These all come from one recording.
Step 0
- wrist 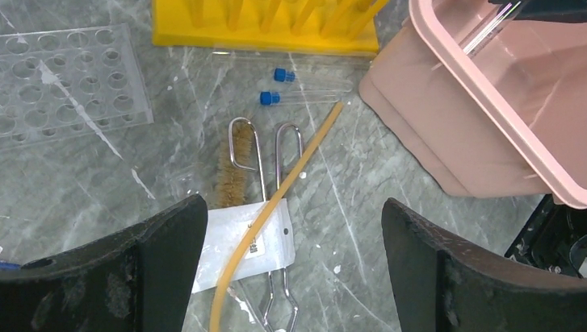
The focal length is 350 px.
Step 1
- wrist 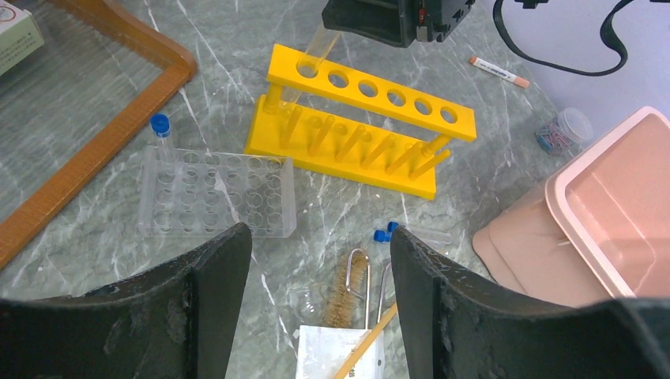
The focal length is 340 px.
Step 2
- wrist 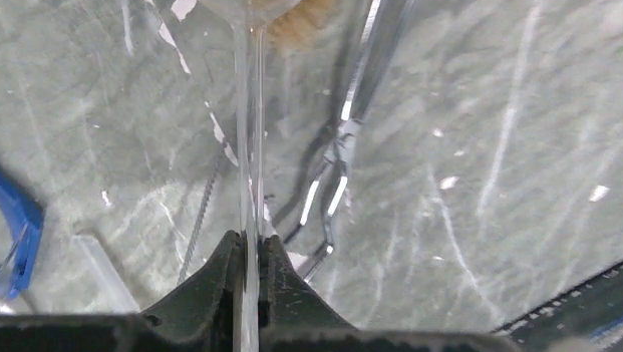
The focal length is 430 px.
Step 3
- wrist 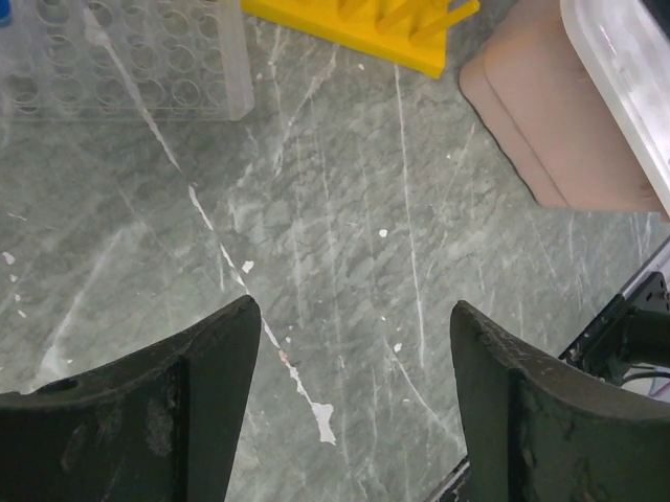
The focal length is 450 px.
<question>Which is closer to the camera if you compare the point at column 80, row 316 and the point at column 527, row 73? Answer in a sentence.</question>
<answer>It looks like the point at column 80, row 316 is nearer.</answer>
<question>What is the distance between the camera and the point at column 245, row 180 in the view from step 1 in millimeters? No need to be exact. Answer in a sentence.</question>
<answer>That's 352 mm.</answer>
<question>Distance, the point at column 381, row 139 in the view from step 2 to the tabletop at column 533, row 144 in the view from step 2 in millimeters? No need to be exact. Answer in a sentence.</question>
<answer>I get 85 mm.</answer>
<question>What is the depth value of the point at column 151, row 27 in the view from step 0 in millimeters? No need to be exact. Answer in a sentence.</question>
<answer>That's 324 mm.</answer>
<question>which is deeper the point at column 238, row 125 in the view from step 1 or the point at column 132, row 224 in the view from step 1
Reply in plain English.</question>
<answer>The point at column 238, row 125 in the view from step 1, by depth.</answer>
